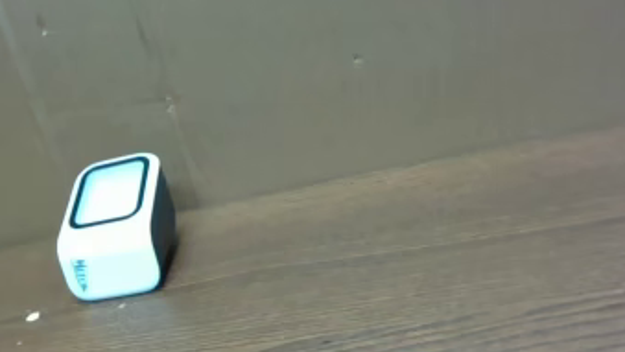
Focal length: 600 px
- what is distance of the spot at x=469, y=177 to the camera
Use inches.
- Looking through the camera, the spot at x=469, y=177 is about 23 inches away.
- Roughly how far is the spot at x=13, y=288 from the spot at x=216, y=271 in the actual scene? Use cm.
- The spot at x=13, y=288 and the spot at x=216, y=271 are 23 centimetres apart.
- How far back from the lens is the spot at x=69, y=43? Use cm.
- Looking through the camera, the spot at x=69, y=43 is about 59 centimetres away.
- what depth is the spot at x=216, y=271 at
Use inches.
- The distance from the camera to the spot at x=216, y=271 is 20 inches.
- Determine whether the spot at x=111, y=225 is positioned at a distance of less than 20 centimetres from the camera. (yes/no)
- no
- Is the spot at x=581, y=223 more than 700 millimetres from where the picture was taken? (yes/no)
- no
